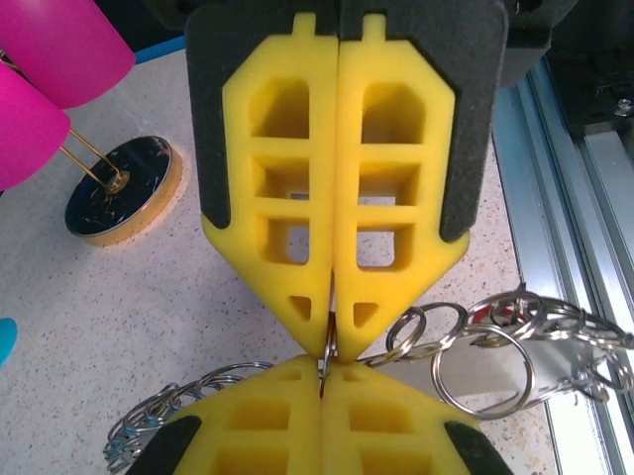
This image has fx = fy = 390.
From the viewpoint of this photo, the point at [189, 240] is 39 centimetres away.
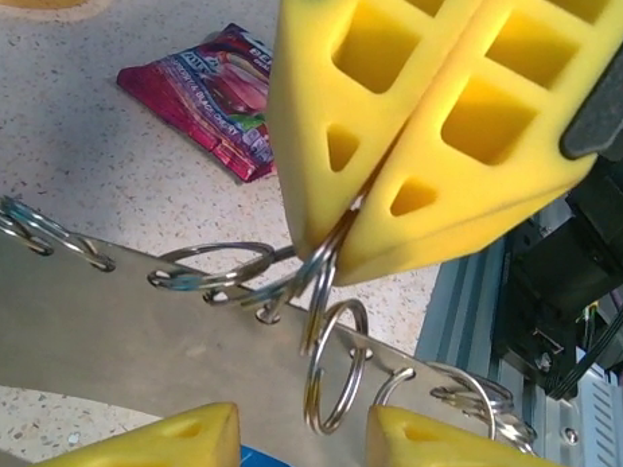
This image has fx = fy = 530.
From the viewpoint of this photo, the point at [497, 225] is 8 centimetres away.
